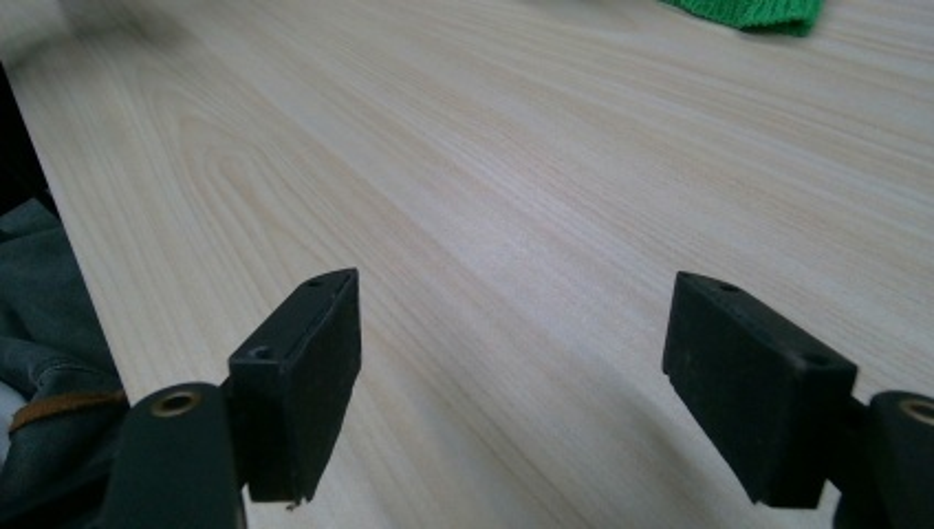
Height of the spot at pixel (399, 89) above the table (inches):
0.0
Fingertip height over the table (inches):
1.1
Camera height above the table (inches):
4.8
